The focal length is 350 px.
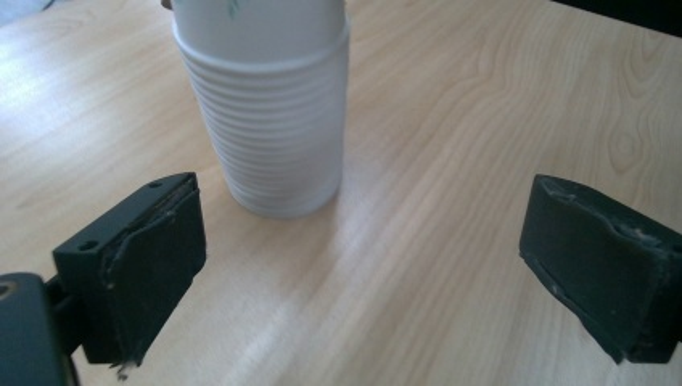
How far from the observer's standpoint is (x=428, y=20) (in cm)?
35.1

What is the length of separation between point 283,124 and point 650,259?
0.405 ft

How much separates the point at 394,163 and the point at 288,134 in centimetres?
9.9

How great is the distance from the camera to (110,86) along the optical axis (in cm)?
26.9

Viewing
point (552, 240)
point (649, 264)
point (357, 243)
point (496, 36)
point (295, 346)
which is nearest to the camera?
point (649, 264)

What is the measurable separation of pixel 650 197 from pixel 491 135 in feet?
0.34

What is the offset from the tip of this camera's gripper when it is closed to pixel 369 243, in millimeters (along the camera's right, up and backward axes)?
(6, -26, -84)

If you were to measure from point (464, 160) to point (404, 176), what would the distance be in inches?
1.78

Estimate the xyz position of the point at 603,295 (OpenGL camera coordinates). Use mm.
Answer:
(54, -21, -71)

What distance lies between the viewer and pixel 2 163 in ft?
0.72

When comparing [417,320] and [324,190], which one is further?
[324,190]

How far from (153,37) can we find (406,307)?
314 millimetres

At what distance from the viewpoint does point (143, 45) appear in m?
0.30

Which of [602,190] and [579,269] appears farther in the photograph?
[602,190]

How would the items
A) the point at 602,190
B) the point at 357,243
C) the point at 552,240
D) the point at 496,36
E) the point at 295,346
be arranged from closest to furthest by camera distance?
the point at 552,240 < the point at 295,346 < the point at 357,243 < the point at 602,190 < the point at 496,36

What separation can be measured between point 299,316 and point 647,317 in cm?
13.6

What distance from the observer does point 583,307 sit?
76 millimetres

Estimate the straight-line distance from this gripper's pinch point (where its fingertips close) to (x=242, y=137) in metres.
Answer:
0.07

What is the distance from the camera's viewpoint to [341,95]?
162 millimetres

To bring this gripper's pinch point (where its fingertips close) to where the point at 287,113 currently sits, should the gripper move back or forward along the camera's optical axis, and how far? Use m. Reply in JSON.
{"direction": "forward", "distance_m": 0.031}

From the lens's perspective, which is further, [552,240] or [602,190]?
[602,190]

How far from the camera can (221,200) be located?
0.21m

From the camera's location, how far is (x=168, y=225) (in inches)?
3.06

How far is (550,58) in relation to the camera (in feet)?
1.04

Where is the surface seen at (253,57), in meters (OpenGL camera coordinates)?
(-0.031, 0.048, -0.123)

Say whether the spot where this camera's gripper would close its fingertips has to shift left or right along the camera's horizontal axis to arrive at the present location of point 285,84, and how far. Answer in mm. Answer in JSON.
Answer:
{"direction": "left", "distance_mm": 31}

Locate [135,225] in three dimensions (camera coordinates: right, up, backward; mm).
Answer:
(-41, -7, -69)
